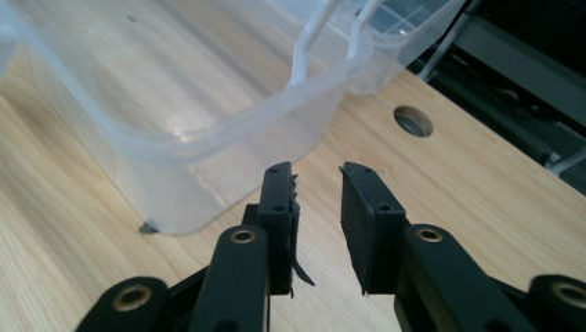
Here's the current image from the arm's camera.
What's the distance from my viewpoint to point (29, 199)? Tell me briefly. The camera is 195 millimeters from point (29, 199).
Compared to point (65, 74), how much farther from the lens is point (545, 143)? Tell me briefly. Just about 1384 millimeters.
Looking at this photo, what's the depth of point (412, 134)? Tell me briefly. Roughly 333 millimeters from the viewpoint.
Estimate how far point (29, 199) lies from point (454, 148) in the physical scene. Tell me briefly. The distance is about 378 millimeters.
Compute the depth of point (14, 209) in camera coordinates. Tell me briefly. Close to 190 millimeters.
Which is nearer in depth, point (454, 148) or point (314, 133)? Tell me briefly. Point (314, 133) is closer.
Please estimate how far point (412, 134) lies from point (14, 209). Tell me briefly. I'd say 347 millimeters.
